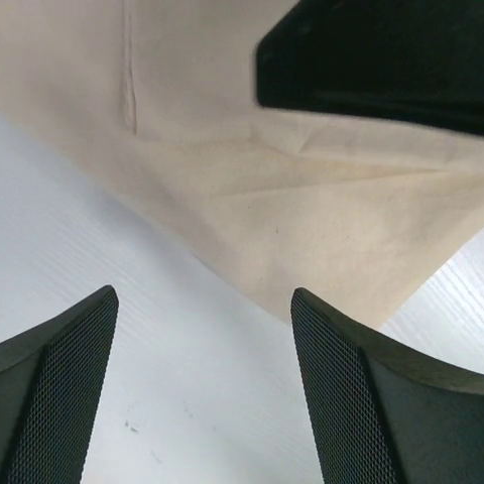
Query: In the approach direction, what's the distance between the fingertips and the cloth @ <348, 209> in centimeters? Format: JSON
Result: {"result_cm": 6.0}
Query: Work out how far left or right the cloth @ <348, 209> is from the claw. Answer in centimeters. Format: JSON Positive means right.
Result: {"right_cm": 7.2}
